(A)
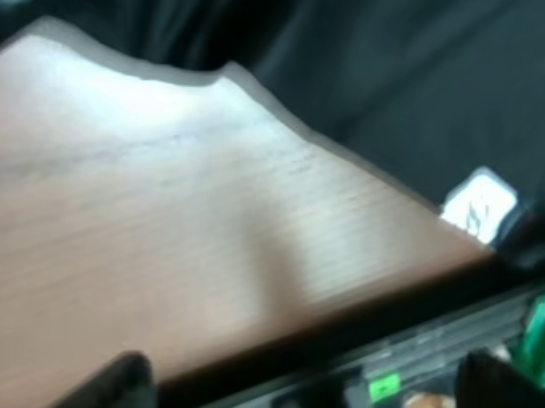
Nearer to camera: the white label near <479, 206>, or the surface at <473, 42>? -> the surface at <473, 42>
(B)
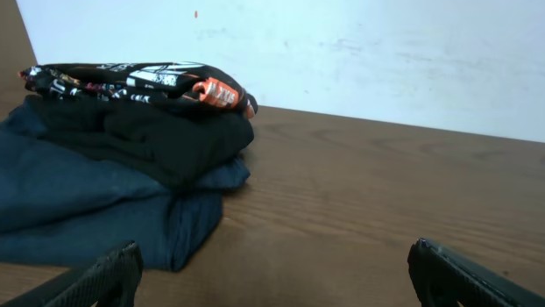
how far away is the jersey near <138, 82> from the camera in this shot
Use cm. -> about 27.5 centimeters
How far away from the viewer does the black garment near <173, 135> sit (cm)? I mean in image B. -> about 26.7 centimeters
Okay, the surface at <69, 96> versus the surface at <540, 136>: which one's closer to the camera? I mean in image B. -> the surface at <69, 96>
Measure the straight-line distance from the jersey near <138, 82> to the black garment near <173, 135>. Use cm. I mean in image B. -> about 6.4 centimeters
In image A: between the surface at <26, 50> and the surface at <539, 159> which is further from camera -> the surface at <539, 159>
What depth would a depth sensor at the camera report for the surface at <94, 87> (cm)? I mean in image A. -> about 12.0 centimeters
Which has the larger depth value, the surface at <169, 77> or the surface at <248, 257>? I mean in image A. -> the surface at <248, 257>
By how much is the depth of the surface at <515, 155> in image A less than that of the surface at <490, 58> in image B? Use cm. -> 34.9 centimeters
